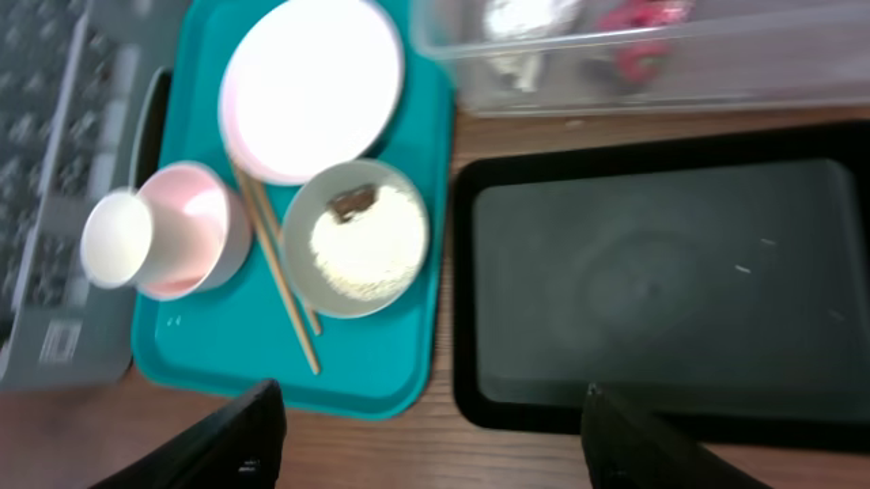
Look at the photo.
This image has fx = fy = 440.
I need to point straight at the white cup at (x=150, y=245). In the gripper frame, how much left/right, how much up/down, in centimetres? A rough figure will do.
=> left by 22, down by 7
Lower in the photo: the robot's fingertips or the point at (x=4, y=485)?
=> the point at (x=4, y=485)
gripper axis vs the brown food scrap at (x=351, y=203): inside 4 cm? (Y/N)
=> N
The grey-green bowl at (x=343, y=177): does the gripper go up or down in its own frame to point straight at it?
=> down
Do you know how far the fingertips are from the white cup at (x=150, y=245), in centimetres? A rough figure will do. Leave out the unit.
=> 32
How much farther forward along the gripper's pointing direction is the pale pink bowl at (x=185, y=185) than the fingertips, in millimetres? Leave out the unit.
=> 320
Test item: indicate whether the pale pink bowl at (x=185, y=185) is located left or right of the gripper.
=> left
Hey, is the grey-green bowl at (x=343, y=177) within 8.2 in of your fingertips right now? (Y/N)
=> N
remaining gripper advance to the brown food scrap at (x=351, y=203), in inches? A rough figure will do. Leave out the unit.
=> 10
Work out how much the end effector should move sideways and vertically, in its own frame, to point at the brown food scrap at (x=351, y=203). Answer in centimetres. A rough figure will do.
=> left by 7, down by 5
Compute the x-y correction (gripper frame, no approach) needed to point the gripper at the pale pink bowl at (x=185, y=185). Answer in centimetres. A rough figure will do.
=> left by 23, down by 5
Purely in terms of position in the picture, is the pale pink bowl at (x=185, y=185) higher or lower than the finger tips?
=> higher
